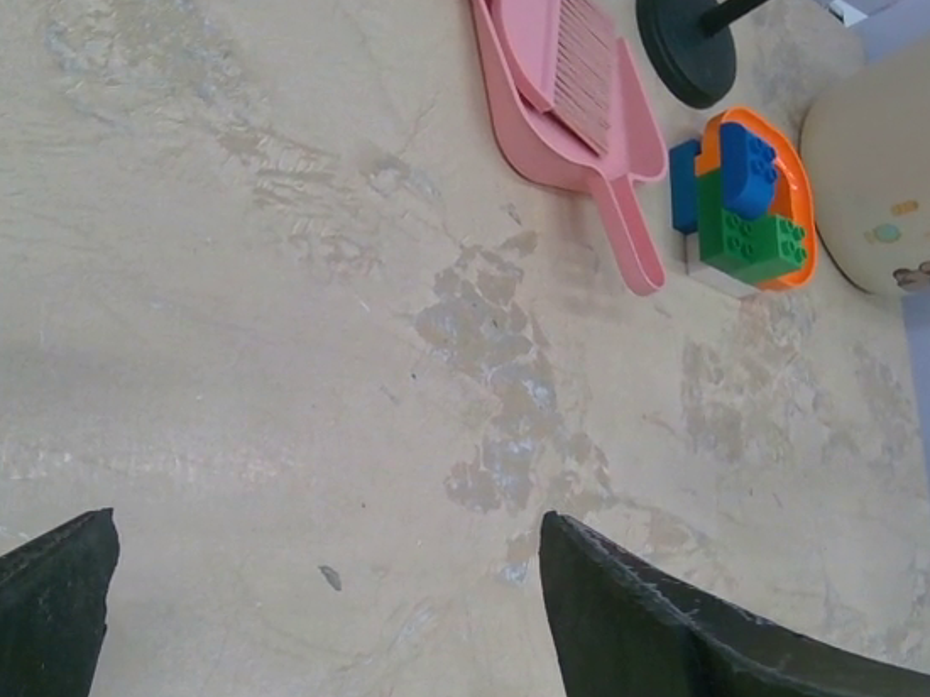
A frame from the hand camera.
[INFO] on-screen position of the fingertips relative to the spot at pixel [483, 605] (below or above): above
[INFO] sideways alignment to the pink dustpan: right: 0.112 meters
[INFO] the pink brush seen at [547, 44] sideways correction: right: 0.126 meters
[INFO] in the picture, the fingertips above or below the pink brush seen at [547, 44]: below
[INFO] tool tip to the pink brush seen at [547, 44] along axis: 0.403 meters
